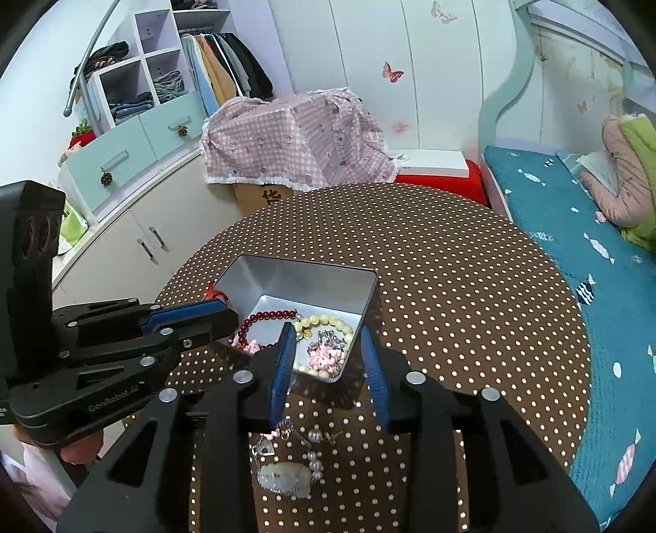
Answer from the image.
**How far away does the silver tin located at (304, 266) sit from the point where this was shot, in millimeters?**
219 mm

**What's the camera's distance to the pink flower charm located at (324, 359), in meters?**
0.209 m

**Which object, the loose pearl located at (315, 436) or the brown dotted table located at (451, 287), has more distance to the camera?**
the brown dotted table

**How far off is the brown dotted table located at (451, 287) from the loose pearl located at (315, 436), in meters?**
0.194 m

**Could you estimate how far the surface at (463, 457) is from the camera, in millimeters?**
127 mm

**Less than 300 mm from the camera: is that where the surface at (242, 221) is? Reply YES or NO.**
NO

